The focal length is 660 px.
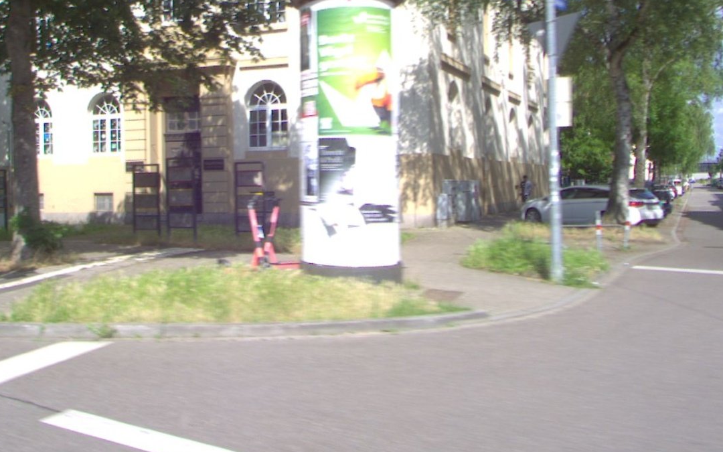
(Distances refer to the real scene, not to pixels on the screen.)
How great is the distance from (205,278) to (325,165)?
221cm

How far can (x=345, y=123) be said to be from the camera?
880 cm

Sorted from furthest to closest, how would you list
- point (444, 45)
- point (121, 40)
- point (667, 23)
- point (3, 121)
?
point (3, 121) → point (444, 45) → point (667, 23) → point (121, 40)

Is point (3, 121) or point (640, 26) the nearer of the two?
point (640, 26)

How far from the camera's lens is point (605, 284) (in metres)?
10.9

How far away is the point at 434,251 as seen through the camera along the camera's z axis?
51.1 feet

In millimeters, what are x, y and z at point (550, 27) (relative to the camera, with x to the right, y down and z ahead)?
(2860, -2924, 10270)

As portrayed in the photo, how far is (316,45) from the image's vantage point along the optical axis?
8.85 meters

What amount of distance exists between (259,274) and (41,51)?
9.46 meters

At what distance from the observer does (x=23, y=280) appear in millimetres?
9625

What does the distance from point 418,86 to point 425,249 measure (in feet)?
22.4

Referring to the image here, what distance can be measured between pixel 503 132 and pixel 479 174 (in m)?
5.08

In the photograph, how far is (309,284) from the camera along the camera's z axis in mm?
7512

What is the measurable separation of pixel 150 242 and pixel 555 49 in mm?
9508

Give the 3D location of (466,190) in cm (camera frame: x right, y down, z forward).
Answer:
(358, -120, 2341)

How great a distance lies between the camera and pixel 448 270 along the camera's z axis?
11.8 metres

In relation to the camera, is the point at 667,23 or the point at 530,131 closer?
the point at 667,23

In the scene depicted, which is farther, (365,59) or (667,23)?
(667,23)

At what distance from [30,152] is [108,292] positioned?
5439 mm

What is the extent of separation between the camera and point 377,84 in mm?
8879

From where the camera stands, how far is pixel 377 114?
891 centimetres

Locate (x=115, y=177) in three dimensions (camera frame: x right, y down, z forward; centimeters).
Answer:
(-928, -172, 2392)

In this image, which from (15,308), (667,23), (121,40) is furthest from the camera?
(667,23)
